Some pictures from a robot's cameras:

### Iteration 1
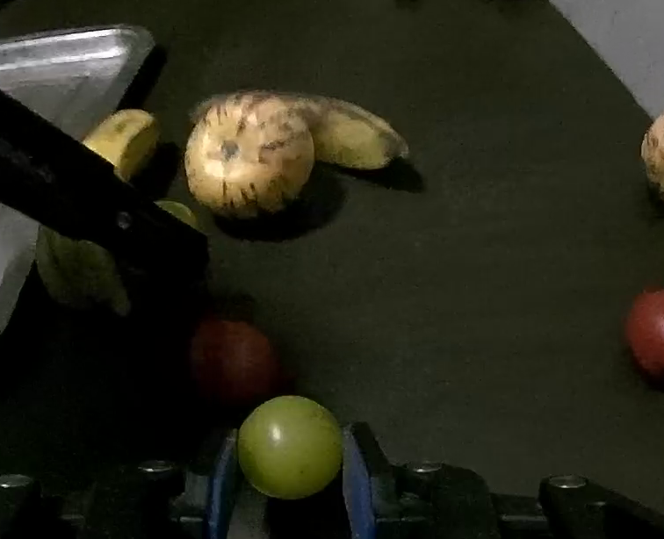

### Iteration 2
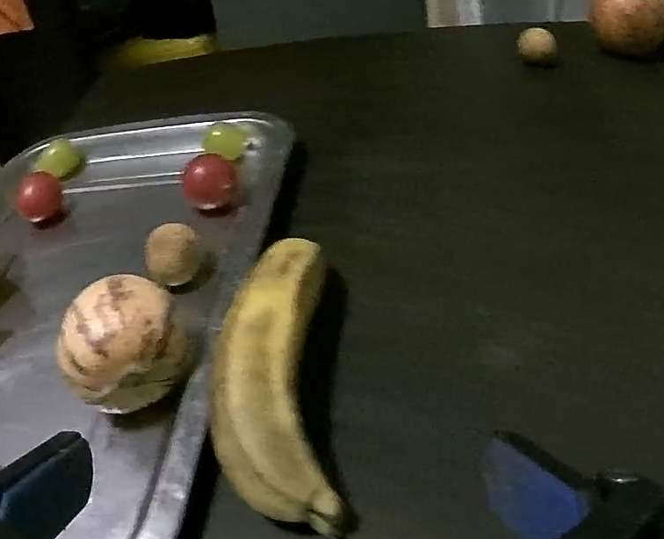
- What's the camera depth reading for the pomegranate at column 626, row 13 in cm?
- It's roughly 42.8 centimeters from the lens.
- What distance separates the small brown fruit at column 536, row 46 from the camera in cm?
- I'd estimate 44.6 centimeters.
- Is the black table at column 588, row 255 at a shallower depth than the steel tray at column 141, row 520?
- No
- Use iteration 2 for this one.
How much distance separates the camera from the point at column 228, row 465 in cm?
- The camera is 21.3 centimeters from the point at column 228, row 465.
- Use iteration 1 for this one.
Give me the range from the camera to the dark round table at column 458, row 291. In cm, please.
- It's roughly 25.8 centimeters from the lens.
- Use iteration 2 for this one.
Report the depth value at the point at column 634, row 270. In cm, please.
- Approximately 29.1 centimeters.
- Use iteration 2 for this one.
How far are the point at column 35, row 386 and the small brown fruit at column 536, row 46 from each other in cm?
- 39.7 centimeters
